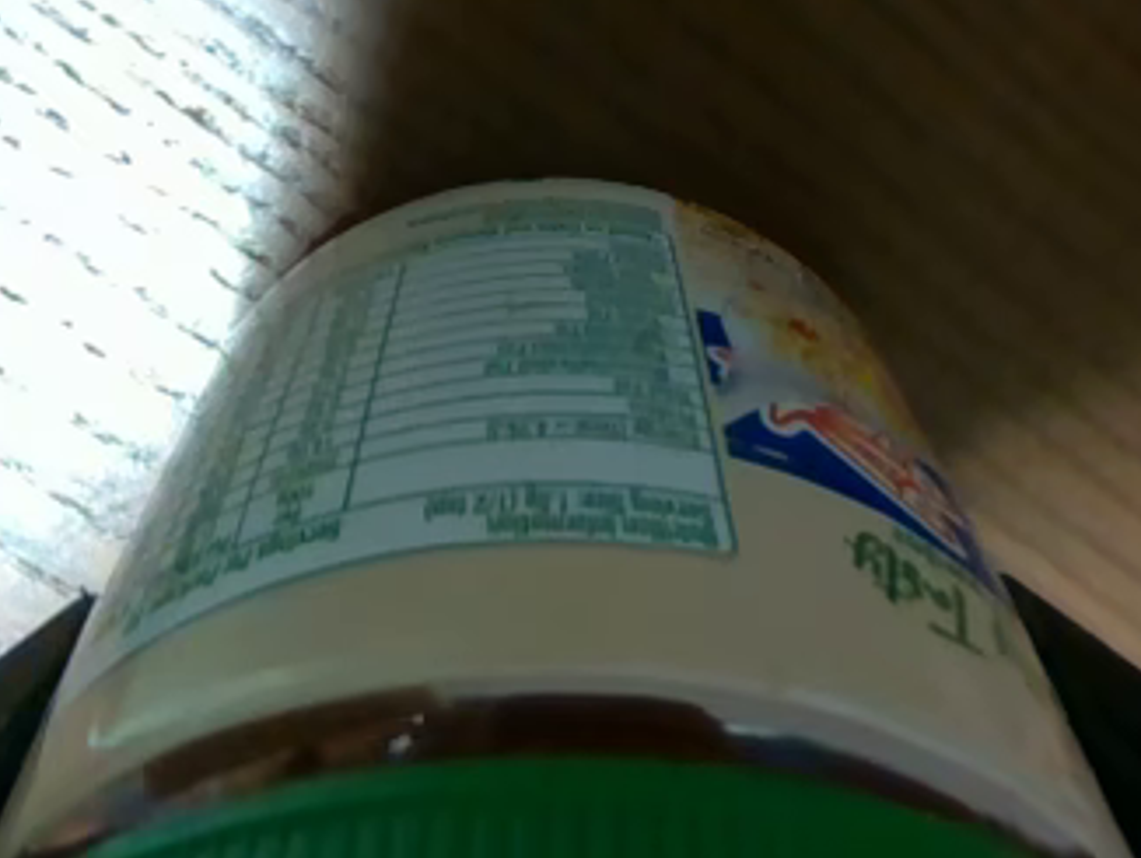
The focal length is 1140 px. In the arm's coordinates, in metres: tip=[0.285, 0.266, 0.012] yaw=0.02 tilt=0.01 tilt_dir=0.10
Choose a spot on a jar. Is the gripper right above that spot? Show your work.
Jar: pixel (537, 523)
Going straight down, the gripper lands at: (522, 508)
Error right in the image ≈ 0.001 m
Error up in the image ≈ 0.032 m
Image right, in the arm's axes = (cos(yaw), sin(yaw)) = (cos(0.02), sin(0.02)) = (1.000, 0.020)
Image up, in the arm's axes = (-sin(yaw), cos(yaw)) = (-0.020, 1.000)
Move = error right * image right + error up * image up = 0.001 * (1.000, 0.020) + 0.032 * (-0.020, 1.000) = (0.000, 0.032) m
New position = tip + move = (0.285, 0.266) + (0.000, 0.032) = (0.285, 0.298) m
Distance to move = sqrt(0.000^2 + 0.032^2) = 0.032 m
Lined up (within 0.02 m)? 0.032 >= 0.02, so no
